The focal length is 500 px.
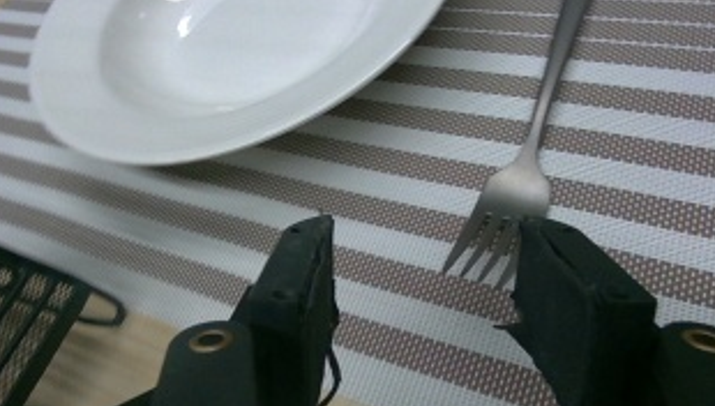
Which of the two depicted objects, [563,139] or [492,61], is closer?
[563,139]

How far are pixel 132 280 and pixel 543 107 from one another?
0.175 meters

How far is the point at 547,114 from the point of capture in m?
0.186

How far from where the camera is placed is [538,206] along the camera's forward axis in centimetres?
16.8

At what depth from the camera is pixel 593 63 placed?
0.639 feet

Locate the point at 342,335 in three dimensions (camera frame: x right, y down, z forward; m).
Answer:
(-0.005, 0.045, 0.167)

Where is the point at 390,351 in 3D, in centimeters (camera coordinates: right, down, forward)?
(1.1, 4.8, 16.0)

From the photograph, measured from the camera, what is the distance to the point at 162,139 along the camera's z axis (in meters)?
0.197

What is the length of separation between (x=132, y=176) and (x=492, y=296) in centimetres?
17.2

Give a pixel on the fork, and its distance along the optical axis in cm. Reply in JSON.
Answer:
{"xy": [540, 118], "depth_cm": 18.4}

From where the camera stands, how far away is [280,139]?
8.73 inches

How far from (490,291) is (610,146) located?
69 mm

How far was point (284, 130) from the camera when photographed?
0.568 feet

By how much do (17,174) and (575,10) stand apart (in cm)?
27.8

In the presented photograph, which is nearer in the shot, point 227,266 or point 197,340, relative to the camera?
point 197,340

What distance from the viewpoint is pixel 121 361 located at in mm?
188

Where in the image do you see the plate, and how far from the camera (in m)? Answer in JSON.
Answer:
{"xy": [241, 38], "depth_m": 0.255}

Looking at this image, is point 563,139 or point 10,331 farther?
point 10,331

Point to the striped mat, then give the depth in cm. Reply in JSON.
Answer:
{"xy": [644, 176], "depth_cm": 16.5}

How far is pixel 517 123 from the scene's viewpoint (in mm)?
190
